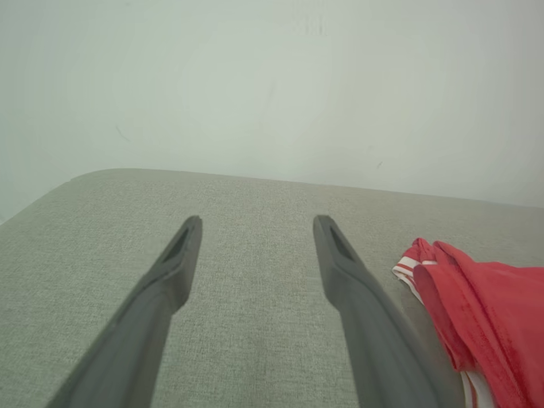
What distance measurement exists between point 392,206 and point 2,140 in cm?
83.8

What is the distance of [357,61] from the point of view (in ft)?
1.858

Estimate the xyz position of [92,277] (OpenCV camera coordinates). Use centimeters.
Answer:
(-16.5, 6.7, 24.0)

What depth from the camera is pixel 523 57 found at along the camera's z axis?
0.574 meters

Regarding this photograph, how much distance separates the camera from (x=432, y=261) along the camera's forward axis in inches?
10.18

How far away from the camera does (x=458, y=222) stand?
0.405 m

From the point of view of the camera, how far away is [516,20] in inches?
21.46

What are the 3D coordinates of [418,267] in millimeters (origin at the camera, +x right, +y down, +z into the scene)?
(129, 56, 248)

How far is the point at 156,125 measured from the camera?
1.963 ft

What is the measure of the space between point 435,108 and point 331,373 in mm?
610

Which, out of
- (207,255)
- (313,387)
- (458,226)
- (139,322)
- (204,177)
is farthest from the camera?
(204,177)

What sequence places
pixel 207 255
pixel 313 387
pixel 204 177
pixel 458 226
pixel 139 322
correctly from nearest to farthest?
1. pixel 139 322
2. pixel 313 387
3. pixel 207 255
4. pixel 458 226
5. pixel 204 177

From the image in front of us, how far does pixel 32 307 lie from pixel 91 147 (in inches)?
19.87

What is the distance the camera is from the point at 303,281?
261 millimetres

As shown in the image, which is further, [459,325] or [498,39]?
[498,39]

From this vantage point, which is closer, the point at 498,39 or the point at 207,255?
the point at 207,255

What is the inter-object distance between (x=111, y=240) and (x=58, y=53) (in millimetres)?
491

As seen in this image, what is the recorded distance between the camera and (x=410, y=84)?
0.588 metres

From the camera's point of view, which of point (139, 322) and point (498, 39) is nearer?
point (139, 322)

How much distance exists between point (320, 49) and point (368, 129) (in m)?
0.194

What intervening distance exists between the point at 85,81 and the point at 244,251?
540 millimetres

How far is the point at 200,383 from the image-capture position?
0.177 meters

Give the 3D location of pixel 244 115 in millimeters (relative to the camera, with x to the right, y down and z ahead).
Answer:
(-58, -190, 600)
